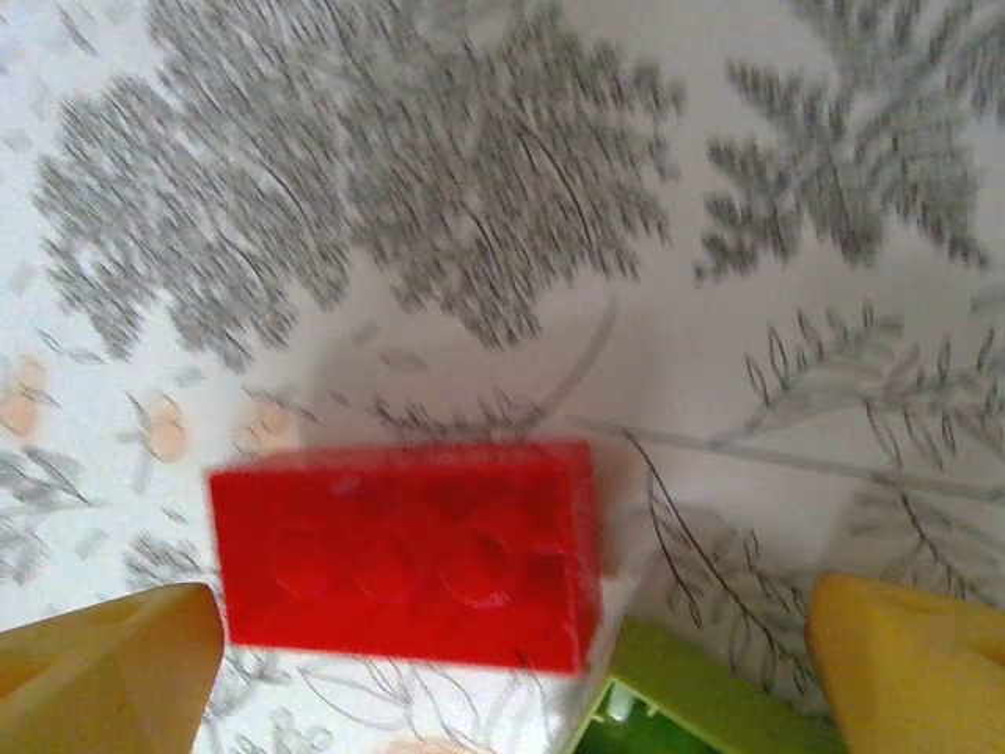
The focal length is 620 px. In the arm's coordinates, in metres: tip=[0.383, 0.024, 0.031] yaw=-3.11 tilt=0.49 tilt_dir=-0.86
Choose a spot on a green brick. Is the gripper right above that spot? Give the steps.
Green brick: at (691, 707)
Going straight down, the gripper lands at: (514, 610)
Gap right in the image ~ 0.026 m
Gap up in the image ~ -0.013 m
Image right, in the arm's axes = (cos(yaw), sin(yaw)) = (cos(-3.11), sin(-3.11)) = (-1.000, -0.032)
Image up, in the arm's axes = (-sin(yaw), cos(yaw)) = (0.032, -1.000)
Move = gap right * image right + gap up * image up = 0.026 * (-1.000, -0.032) + (-0.013) * (0.032, -1.000) = (-0.026, 0.012) m
New position = tip + move = (0.383, 0.024) + (-0.026, 0.012) = (0.357, 0.036) m
Distance to move = sqrt((-0.026)**2 + 0.012**2) = 0.029 m
Lined up (within 0.02 m)? 0.029 >= 0.02, so no
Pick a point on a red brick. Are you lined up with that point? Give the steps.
Red brick: at (409, 550)
Going straight down, the gripper lands at: (514, 610)
Gap right in the image ~ -0.016 m
Gap up in the image ~ 0.010 m
Image right, in the arm's axes = (cos(yaw), sin(yaw)) = (cos(-3.11), sin(-3.11)) = (-1.000, -0.032)
Image up, in the arm's axes = (-sin(yaw), cos(yaw)) = (0.032, -1.000)
Move = gap right * image right + gap up * image up = -0.016 * (-1.000, -0.032) + 0.010 * (0.032, -1.000) = (0.016, -0.009) m
New position = tip + move = (0.383, 0.024) + (0.016, -0.009) = (0.399, 0.015) m
Distance to move = sqrt(0.016**2 + (-0.009)**2) = 0.018 m
Lined up (within 0.02 m)? 0.018 < 0.02, so yes
